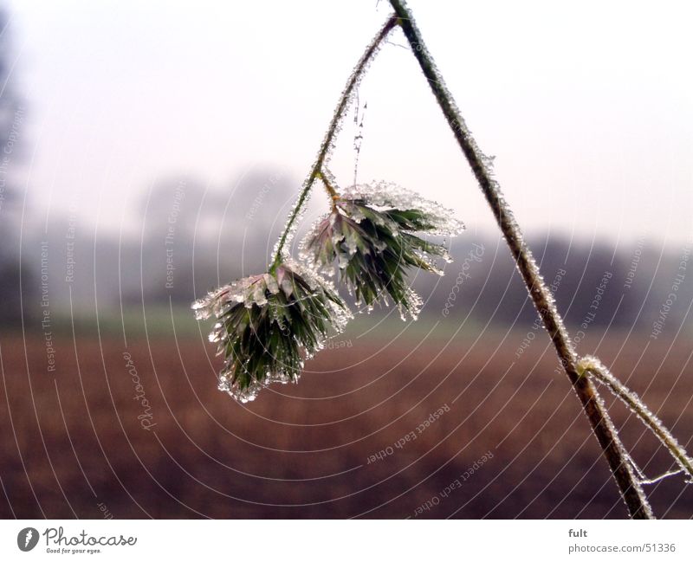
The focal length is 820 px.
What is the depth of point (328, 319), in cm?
8.0
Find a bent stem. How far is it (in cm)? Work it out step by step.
Pixel: (332, 134)
Edge pixels: (269, 269), (392, 15)
Span in the image = √((392 - 269)² + (269 - 15)²) = 282 px
Physical span ≈ 2.6 cm
Depth = focal length · physical span / span in the image = 820 · 2.6 / 282 = 7.6 cm
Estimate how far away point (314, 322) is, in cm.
8.0
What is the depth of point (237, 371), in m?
0.079
